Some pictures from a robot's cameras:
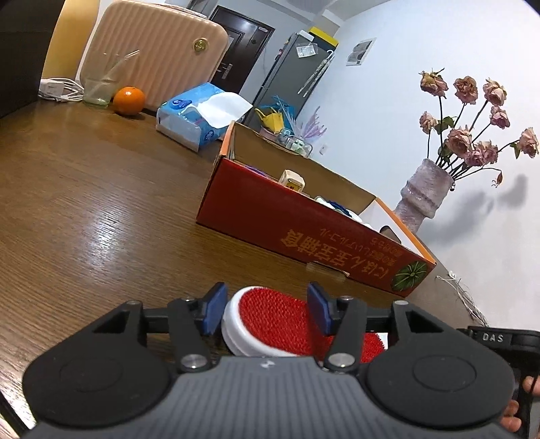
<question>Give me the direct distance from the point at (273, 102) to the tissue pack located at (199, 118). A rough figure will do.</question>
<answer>108 inches</answer>
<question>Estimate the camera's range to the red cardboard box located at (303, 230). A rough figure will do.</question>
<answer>10 inches</answer>
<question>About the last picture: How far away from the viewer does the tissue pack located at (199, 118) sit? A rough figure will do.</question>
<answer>14 inches</answer>
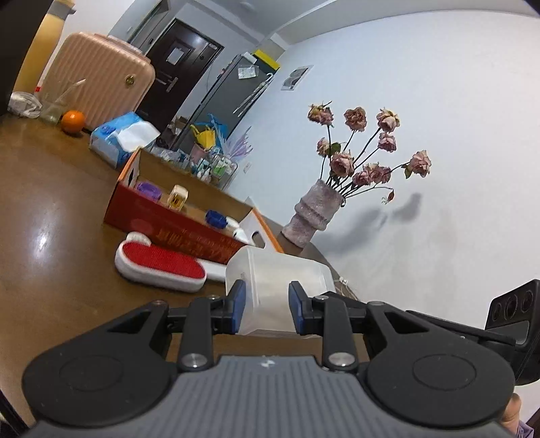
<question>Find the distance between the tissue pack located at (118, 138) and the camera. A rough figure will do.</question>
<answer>17 inches</answer>
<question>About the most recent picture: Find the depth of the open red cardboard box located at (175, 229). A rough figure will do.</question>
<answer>14 inches</answer>
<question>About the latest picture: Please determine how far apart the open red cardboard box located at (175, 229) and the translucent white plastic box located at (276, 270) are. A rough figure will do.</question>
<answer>10 inches</answer>
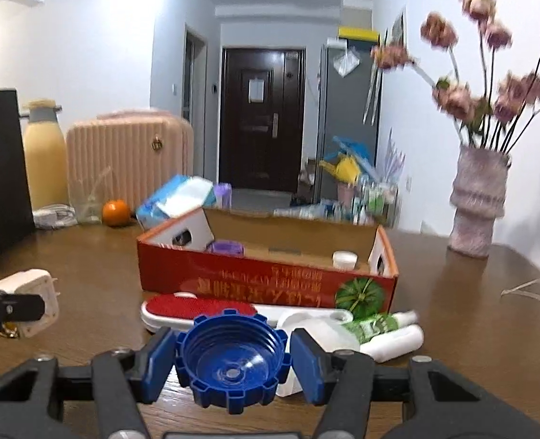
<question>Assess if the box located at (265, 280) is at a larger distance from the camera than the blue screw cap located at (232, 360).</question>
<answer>yes</answer>
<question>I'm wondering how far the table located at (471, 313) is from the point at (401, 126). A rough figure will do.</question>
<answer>83 inches</answer>
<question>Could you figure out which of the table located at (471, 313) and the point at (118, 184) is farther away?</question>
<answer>the point at (118, 184)</answer>
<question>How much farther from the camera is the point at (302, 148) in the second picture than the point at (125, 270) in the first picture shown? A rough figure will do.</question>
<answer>57 inches</answer>
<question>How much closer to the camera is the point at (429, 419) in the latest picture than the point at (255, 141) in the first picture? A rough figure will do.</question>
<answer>14 inches</answer>
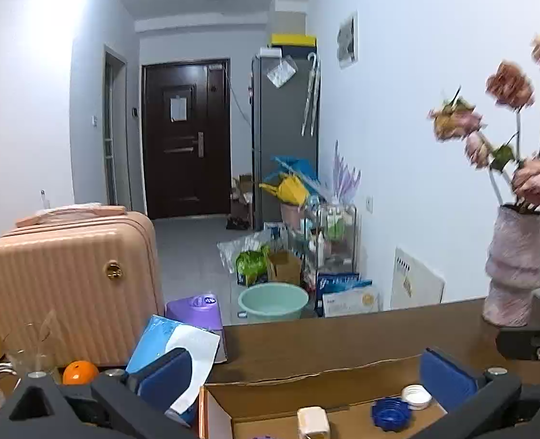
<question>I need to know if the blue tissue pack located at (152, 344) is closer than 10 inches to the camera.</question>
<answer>no</answer>
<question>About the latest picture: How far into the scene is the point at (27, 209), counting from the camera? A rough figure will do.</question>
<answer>94 inches</answer>
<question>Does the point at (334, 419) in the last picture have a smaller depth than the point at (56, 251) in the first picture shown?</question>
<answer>no</answer>
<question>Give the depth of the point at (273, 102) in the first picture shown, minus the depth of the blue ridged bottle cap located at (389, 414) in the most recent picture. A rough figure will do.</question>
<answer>93 inches</answer>
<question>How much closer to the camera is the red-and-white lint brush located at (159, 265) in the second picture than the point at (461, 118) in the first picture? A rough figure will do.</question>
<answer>19 inches</answer>
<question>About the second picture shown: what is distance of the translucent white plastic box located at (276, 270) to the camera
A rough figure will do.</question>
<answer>6 inches</answer>
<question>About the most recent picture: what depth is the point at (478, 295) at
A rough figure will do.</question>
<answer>40 inches</answer>
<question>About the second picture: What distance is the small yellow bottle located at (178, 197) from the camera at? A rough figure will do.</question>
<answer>20 inches</answer>
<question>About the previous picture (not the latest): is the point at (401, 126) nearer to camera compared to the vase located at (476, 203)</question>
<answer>no</answer>
